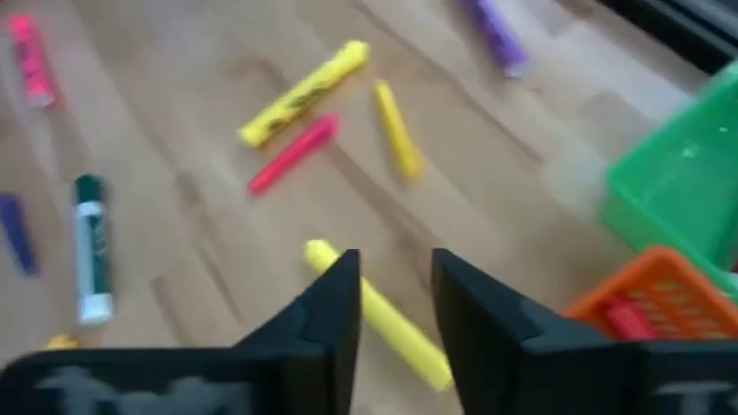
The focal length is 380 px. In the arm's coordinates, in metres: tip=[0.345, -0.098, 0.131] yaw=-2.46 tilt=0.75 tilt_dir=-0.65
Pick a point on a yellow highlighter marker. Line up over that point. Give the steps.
Yellow highlighter marker: pixel (381, 317)
Going straight down, the gripper lands at: (430, 310)
Offset right in the picture ≈ -0.029 m
Offset up in the picture ≈ -0.005 m
Picture right, in the arm's axes = (cos(yaw), sin(yaw)) = (cos(-2.46), sin(-2.46)) = (-0.777, -0.630)
Picture up, in the arm's axes = (-sin(yaw), cos(yaw)) = (0.630, -0.777)
Move = offset right × picture right + offset up × picture up = -0.029 × (-0.777, -0.630) + (-0.005) × (0.630, -0.777) = (0.019, 0.022) m
Goal = tip + move = (0.345, -0.098) + (0.019, 0.022) = (0.364, -0.076) m
Length of the move = √(0.019² + 0.022²) = 0.029 m
Already lined up (within 0.02 m)? 0.029 ≥ 0.02, so no
